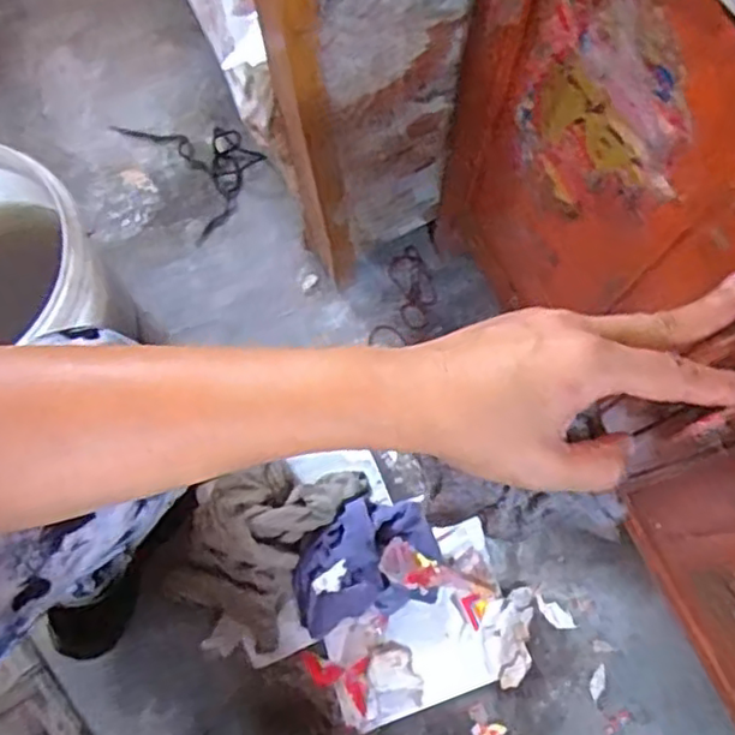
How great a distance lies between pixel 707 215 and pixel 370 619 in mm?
599

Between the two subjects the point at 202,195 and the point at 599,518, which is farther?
the point at 202,195

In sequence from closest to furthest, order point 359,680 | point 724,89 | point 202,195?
point 724,89 → point 359,680 → point 202,195

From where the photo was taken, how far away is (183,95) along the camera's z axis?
101.1cm

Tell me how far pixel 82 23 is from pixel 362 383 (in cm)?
94.4

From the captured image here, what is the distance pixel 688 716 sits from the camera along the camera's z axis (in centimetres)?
82.8

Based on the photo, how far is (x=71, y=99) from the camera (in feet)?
3.351

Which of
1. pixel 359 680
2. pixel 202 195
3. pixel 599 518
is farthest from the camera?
pixel 202 195

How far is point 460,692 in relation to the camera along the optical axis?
2.680 ft

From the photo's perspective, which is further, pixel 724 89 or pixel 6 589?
pixel 6 589

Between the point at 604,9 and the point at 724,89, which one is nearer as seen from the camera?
the point at 724,89

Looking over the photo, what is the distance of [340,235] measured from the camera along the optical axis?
772 mm

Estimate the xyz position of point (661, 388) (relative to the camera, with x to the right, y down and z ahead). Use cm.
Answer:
(12.8, 0.9, 33.5)

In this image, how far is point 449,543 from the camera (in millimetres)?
855

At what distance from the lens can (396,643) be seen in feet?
2.734

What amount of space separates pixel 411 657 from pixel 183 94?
0.757m

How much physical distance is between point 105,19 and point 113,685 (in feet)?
2.811

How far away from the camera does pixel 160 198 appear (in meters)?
0.976

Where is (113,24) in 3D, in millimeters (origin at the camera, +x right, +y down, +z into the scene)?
(-348, -470, 1050)

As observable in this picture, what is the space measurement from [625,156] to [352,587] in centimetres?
54.5

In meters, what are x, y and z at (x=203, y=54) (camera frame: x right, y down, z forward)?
(-0.220, -0.419, 1.026)

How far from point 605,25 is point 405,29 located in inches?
7.58

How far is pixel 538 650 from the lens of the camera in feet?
2.728
